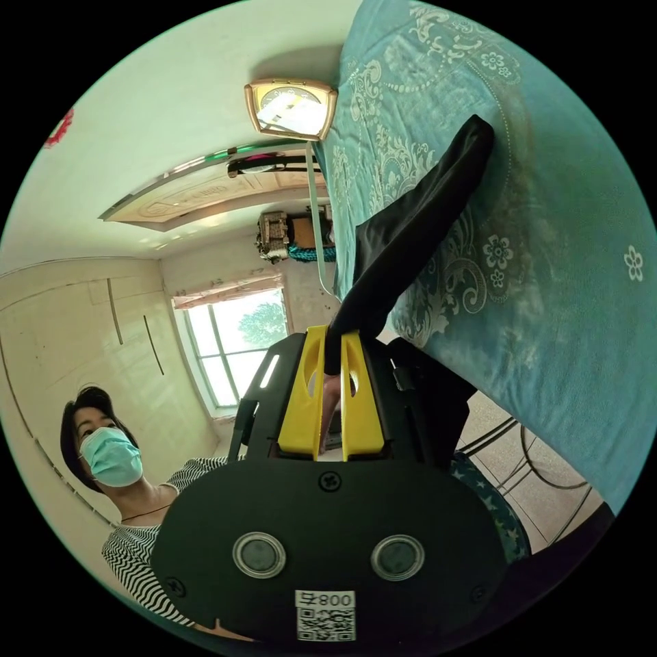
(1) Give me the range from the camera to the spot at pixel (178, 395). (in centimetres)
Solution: Approximately 331.2 cm.
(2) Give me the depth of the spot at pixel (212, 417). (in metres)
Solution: Approximately 4.220 m.
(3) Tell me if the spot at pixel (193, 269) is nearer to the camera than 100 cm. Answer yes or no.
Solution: No.
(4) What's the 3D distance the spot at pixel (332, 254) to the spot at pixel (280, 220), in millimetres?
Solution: Approximately 938 mm.
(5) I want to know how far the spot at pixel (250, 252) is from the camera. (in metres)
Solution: Approximately 3.084 m.
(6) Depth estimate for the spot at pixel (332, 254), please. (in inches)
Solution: Approximately 109.4 in.
